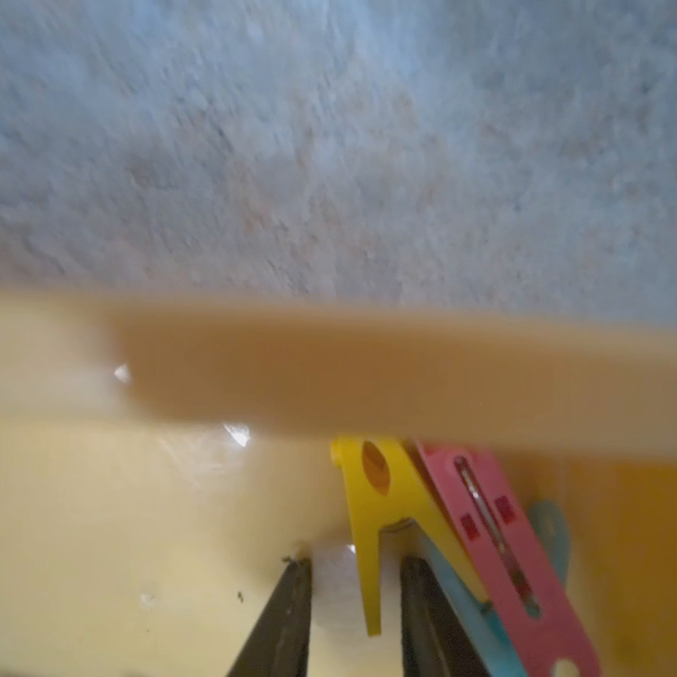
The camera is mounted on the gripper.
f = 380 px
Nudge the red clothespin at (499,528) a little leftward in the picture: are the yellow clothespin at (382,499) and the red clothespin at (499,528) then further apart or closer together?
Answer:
closer together
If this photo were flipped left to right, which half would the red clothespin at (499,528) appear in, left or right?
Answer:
left
